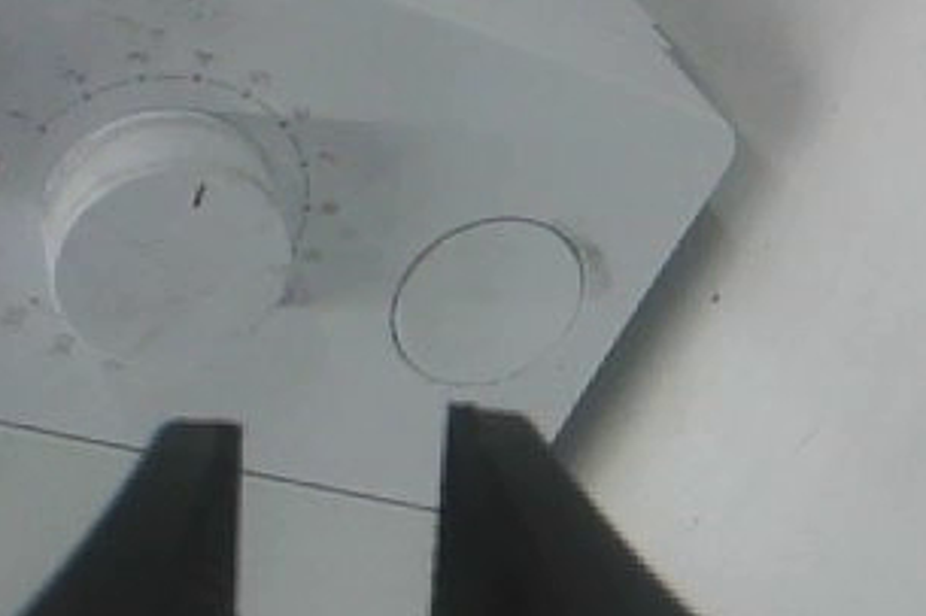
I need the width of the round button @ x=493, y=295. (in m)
It's about 0.035 m across.
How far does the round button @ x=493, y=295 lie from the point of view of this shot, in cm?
26.4 cm, roughly.
